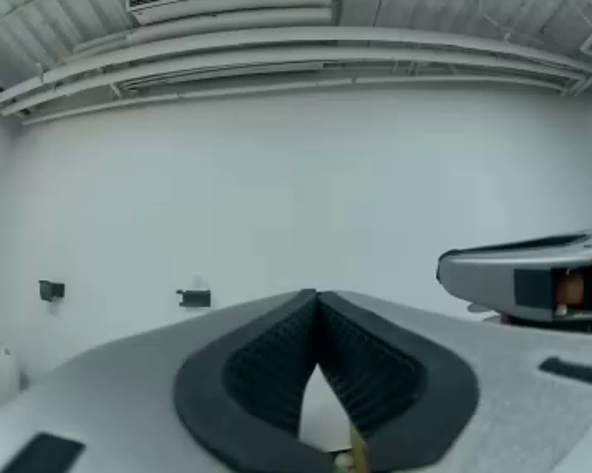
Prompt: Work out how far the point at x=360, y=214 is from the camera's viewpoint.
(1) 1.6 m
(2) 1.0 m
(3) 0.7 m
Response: (1)

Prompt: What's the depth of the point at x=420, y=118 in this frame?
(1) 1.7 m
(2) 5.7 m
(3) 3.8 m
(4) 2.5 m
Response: (1)

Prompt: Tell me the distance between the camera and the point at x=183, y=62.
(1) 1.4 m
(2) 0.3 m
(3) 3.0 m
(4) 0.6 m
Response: (1)

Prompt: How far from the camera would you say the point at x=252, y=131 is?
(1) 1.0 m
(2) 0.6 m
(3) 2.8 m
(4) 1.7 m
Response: (4)

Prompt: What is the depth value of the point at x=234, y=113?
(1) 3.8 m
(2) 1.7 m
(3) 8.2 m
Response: (2)

